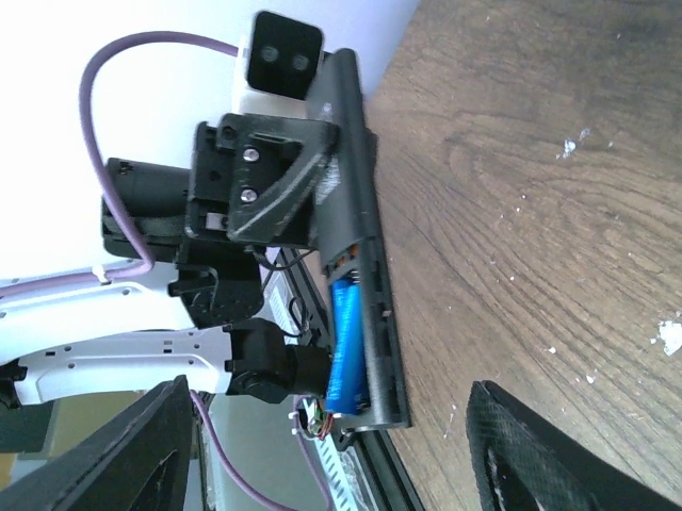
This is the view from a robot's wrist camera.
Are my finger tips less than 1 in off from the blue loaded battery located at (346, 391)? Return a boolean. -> False
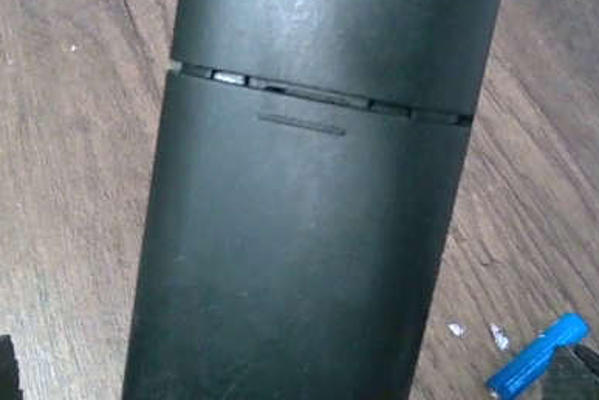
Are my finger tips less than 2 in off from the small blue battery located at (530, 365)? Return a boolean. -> True
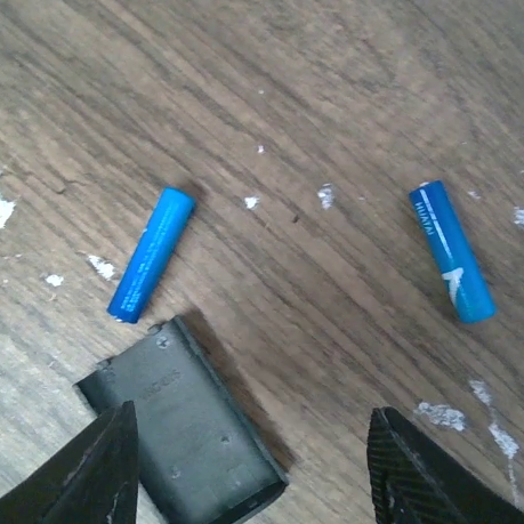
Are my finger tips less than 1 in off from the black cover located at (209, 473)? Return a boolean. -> False
